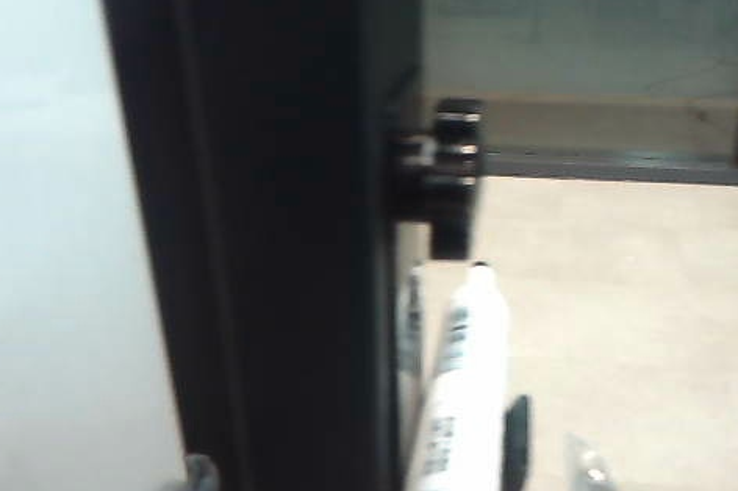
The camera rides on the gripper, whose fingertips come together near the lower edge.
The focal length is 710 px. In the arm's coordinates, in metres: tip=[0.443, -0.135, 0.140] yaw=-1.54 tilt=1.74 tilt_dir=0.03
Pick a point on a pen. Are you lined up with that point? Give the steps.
Pen: pixel (458, 418)
Going straight down, the gripper lands at: (392, 480)
Offset right in the image ≈ 0.009 m
Offset up in the image ≈ 0.020 m
Image right, in the arm's axes = (cos(yaw), sin(yaw)) = (cos(-1.54), sin(-1.54)) = (0.031, -1.000)
Image up, in the arm's axes = (-sin(yaw), cos(yaw)) = (1.000, 0.031)
Move = offset right × image right + offset up × image up = 0.009 × (0.031, -1.000) + 0.020 × (1.000, 0.031) = (0.020, -0.008) m
Target = tip + move = (0.443, -0.135) + (0.020, -0.008) = (0.463, -0.143) m
Distance to move = √(0.020² + (-0.008)²) = 0.022 m
Lined up (within 0.02 m)? 0.022 ≥ 0.02, so no
